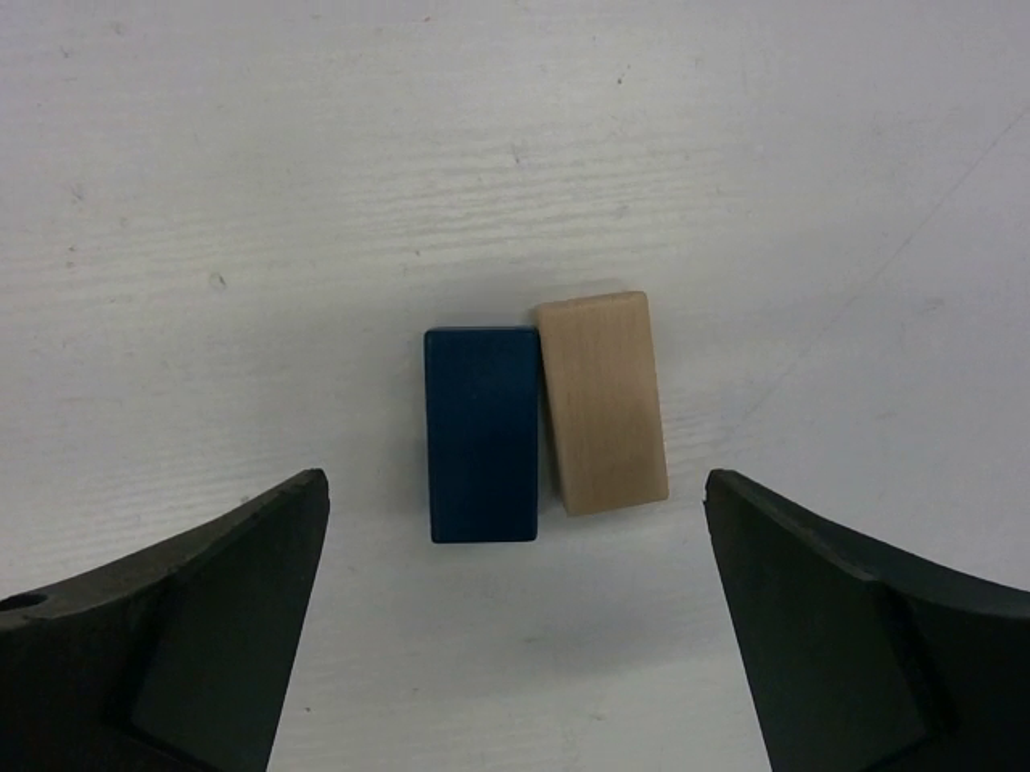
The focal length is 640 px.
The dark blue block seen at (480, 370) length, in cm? Somewhere around 5.8 cm.
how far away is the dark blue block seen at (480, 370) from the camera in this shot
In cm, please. About 16.5 cm.
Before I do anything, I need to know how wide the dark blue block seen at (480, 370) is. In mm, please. Best guess: 28 mm.
